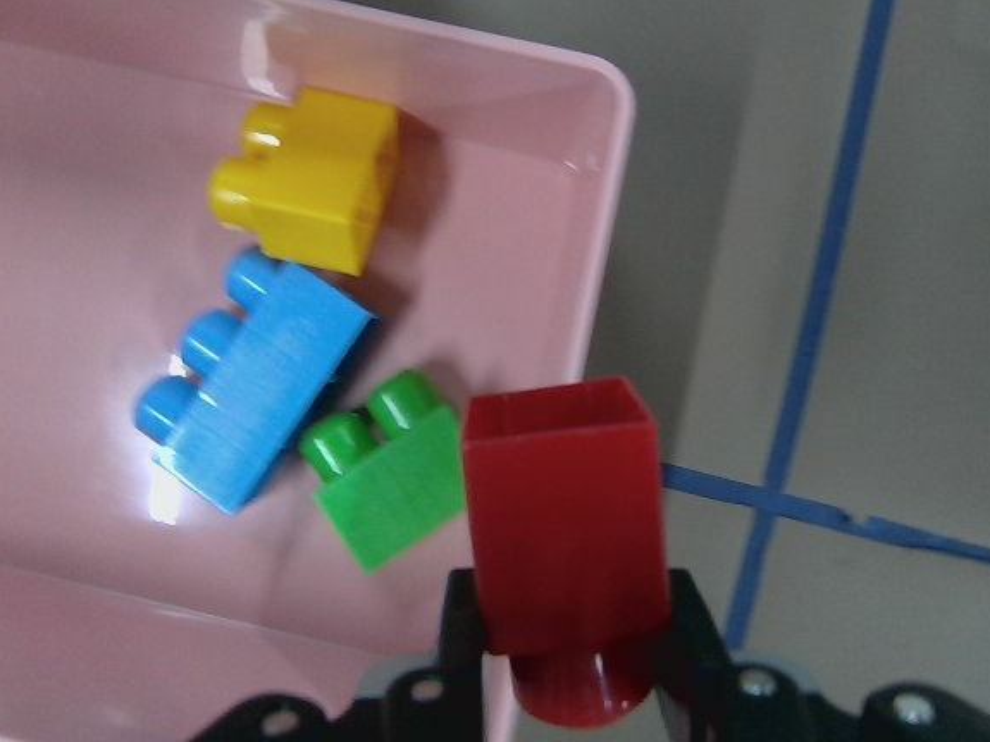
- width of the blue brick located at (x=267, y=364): 5.7 centimetres.
